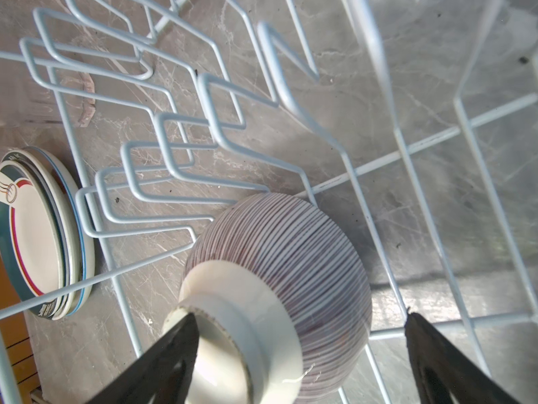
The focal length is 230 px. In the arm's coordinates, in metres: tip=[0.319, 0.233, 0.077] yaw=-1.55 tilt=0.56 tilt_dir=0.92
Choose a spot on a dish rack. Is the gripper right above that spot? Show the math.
Dish rack: at (272, 68)
Going straight down, the gripper lands at: (299, 325)
Offset right in the picture ≈ 0.003 m
Offset up in the picture ≈ 0.087 m
Picture right, in the arm's axes = (cos(yaw), sin(yaw)) = (cos(-1.55), sin(-1.55)) = (0.021, -1.000)
Picture up, in the arm's axes = (-sin(yaw), cos(yaw)) = (1.000, 0.021)
Move = offset right · picture right + offset up · picture up = 0.003 · (0.021, -1.000) + 0.087 · (1.000, 0.021) = (0.087, -0.001) m
Goal = tip + move = (0.319, 0.233) + (0.087, -0.001) = (0.406, 0.232) m
Length of the move = √(0.087² + (-0.001)²) = 0.087 m
Lined up (within 0.02 m)? 0.087 ≥ 0.02, so no
